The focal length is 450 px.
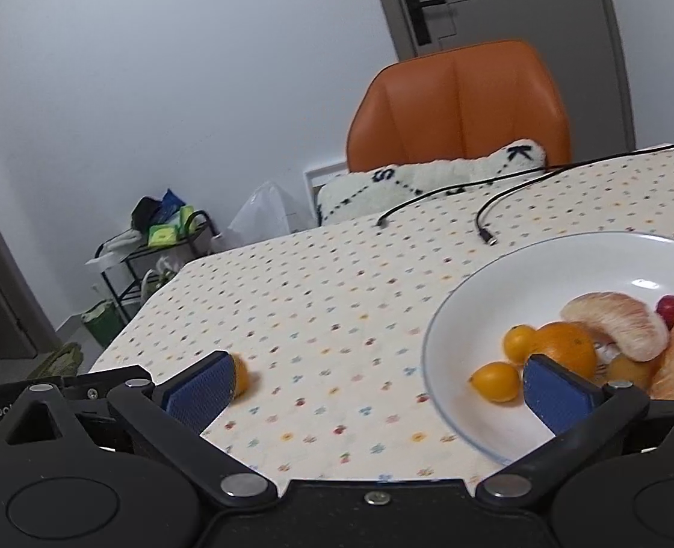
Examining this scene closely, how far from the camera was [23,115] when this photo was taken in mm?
1932

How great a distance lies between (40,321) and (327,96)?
216.5 cm

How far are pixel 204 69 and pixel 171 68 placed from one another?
0.166m

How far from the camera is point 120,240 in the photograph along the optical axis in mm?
1956

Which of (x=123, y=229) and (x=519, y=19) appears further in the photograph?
(x=123, y=229)

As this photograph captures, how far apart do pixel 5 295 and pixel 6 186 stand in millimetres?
674

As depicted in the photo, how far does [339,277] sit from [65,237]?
242.7 centimetres

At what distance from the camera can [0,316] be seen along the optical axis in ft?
7.756

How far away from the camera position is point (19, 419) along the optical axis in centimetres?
7.0

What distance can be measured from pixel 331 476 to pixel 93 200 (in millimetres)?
2323

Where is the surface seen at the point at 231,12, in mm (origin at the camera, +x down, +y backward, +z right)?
(-1037, -1560, -446)

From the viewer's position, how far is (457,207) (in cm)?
51.4

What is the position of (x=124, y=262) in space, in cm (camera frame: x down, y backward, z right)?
(-4.6, -218.9, -112.5)

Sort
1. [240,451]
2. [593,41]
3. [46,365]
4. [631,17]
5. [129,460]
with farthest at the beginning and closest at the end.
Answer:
[46,365] → [593,41] → [631,17] → [240,451] → [129,460]

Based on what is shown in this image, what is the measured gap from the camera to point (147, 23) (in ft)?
5.320

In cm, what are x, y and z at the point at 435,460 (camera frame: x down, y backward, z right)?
(10.4, -23.0, 5.2)

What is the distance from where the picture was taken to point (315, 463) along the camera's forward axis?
10.15 inches

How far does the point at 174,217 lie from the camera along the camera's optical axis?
1.932m

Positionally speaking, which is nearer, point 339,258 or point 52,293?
point 339,258

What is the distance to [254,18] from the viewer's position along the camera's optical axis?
156.2 cm

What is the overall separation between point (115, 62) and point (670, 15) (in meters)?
2.194

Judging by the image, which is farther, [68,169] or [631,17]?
[68,169]

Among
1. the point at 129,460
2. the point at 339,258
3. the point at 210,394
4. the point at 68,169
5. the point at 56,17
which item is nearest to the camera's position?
the point at 129,460
